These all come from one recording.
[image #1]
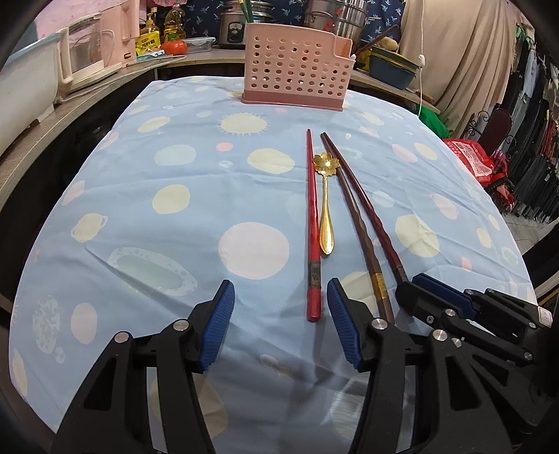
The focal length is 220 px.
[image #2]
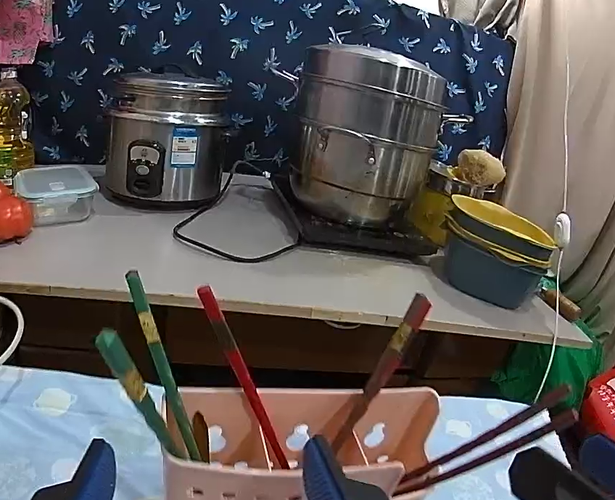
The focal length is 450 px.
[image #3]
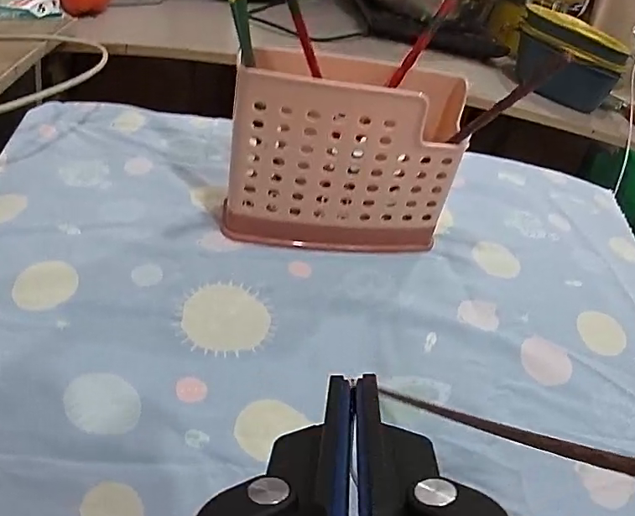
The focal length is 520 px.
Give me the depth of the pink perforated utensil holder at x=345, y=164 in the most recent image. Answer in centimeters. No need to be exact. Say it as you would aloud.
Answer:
thirty-nine centimetres
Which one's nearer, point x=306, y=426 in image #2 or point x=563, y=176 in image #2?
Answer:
point x=306, y=426 in image #2
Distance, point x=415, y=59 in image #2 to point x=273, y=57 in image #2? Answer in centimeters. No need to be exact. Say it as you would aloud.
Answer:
thirty-seven centimetres
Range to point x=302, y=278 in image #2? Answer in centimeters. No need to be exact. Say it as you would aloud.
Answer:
seventy centimetres
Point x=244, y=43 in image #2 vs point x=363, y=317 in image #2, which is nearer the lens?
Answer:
point x=363, y=317 in image #2
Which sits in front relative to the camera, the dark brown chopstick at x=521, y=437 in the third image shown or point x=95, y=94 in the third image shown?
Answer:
the dark brown chopstick at x=521, y=437 in the third image shown
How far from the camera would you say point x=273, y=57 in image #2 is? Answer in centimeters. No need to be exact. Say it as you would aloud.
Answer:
one hundred two centimetres
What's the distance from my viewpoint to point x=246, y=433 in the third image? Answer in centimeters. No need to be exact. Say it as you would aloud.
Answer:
twenty-nine centimetres
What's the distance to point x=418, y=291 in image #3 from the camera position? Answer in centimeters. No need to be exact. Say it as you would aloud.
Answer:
forty-one centimetres
